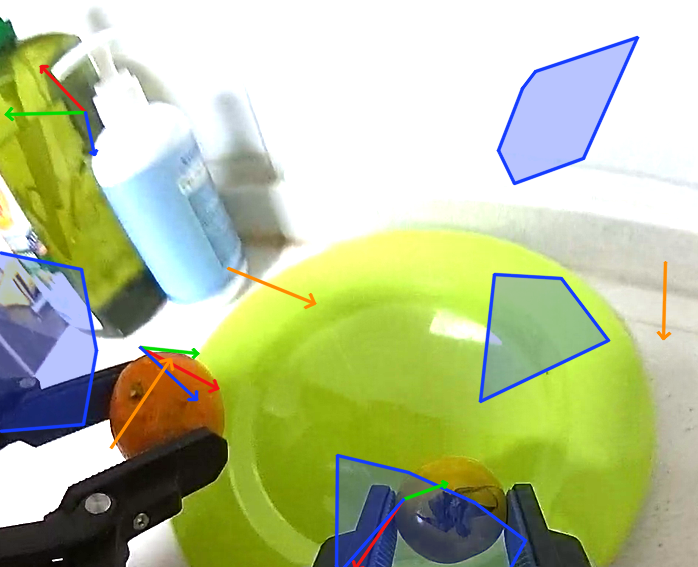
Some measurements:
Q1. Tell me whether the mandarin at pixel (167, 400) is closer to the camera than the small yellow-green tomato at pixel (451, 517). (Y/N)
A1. N

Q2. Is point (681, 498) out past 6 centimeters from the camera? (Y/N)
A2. Y

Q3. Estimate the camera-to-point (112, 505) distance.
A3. about 8.8 centimeters

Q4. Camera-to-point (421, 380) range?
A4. about 20.5 centimeters

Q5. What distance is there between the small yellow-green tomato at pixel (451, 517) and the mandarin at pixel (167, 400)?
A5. about 8.9 centimeters

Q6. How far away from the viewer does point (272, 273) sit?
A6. about 30.6 centimeters

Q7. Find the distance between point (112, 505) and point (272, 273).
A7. about 22.5 centimeters

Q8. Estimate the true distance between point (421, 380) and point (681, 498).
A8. about 12.9 centimeters

